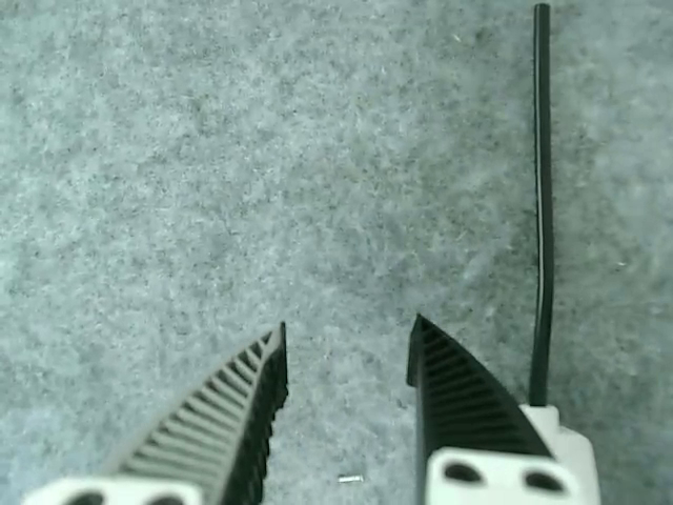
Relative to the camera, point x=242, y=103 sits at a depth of 7 inches.
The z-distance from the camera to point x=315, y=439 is 6 inches.
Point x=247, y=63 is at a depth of 7 inches.
